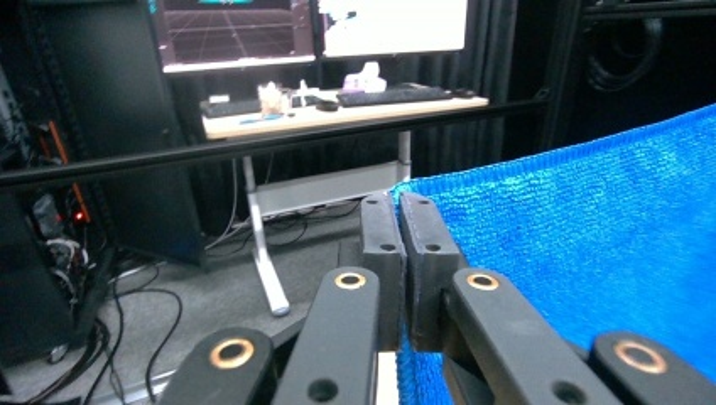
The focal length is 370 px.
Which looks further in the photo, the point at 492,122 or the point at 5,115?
the point at 492,122

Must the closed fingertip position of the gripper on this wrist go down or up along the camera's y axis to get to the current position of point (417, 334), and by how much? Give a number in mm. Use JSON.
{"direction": "down", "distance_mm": 22}

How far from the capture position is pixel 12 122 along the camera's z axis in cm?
136.4

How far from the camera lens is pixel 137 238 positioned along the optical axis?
1593 mm

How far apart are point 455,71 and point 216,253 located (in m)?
1.69

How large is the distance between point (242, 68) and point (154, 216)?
0.69 metres

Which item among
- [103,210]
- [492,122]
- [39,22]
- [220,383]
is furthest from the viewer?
[492,122]

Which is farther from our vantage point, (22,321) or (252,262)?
(252,262)

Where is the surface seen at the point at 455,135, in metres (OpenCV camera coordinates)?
(0.638, -0.444, 2.421)

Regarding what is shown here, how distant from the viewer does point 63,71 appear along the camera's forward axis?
1.38 m

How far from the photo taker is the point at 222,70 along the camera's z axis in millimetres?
1316

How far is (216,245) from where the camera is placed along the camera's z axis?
6.146 ft

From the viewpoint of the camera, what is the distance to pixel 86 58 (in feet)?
4.24

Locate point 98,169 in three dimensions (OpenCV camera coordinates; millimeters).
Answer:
(-577, -74, 808)

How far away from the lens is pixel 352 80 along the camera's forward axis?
145.6cm

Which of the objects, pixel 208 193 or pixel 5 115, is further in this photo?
pixel 208 193

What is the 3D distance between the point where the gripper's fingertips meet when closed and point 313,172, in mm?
1988

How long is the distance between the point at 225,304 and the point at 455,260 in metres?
1.56

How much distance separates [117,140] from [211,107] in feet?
1.47

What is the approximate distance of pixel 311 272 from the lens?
5.447ft

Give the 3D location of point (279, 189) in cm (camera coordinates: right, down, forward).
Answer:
(-34.8, -5.8, 161.8)

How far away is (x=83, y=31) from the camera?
1244mm

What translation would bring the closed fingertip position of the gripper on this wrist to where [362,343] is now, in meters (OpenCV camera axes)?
(-0.009, 0.015, -0.056)

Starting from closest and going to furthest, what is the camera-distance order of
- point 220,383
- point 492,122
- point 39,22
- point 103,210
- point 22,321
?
point 220,383 → point 22,321 → point 39,22 → point 103,210 → point 492,122

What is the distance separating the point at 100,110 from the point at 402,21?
122.2 cm

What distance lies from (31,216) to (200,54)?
2.783 feet

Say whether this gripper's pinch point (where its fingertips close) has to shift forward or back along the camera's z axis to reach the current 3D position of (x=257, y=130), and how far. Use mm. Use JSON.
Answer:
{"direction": "forward", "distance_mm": 941}
